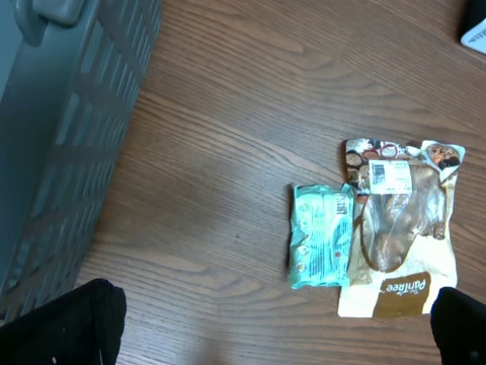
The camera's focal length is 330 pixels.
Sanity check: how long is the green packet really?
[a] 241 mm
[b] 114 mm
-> [b]
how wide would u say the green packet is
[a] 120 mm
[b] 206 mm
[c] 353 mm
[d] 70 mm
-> [d]
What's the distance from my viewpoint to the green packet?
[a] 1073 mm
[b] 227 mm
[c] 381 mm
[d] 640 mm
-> [c]
